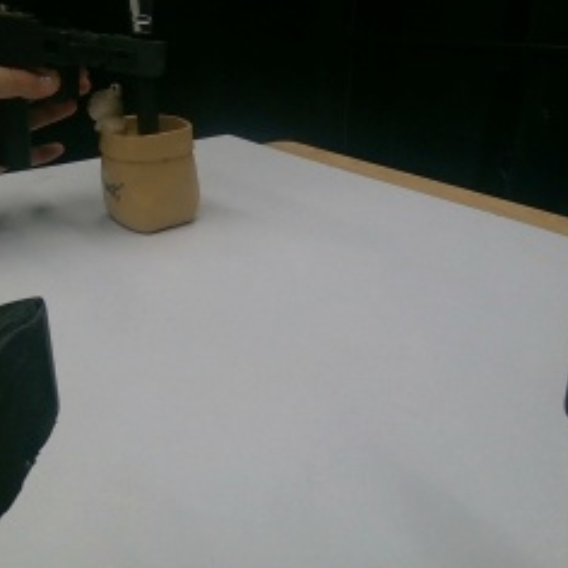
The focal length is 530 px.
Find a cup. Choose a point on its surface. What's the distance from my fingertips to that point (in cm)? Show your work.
Where the fingertips would meet: at (302, 309), depth ≈ 11.2 cm
Cup: at (148, 162), depth ≈ 38.7 cm
Forward = object depth - fingertip depth = 38.7 - 11.2 = 27.5 cm
Right of the fingertips ≈ -9.3 cm
Down from the fingertips ≈ -9.3 cm
Straight-line distance = √(forward² + right² + down²) = √(27.5² + (-9.3)² + (-9.3)²) = 30.5 cm
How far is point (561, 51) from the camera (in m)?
1.026
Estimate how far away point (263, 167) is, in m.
0.573
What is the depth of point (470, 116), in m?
1.521
